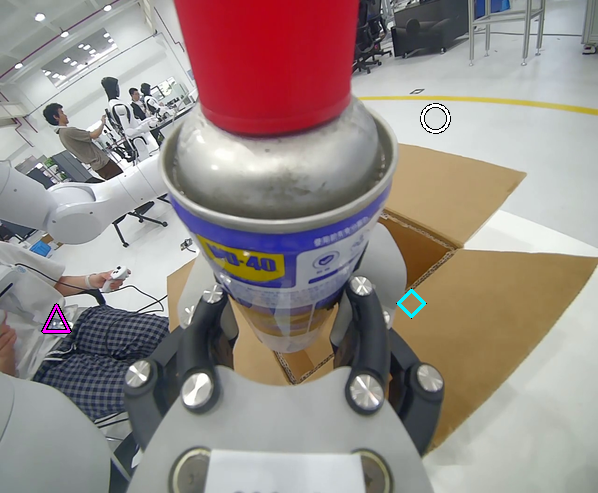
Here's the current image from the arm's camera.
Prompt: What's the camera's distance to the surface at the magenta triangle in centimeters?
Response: The depth is 72.6 cm.

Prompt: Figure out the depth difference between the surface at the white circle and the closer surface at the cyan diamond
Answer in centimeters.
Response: Around 163.8 cm, I think.

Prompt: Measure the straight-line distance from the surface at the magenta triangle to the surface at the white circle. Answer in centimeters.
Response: ~270.1 cm

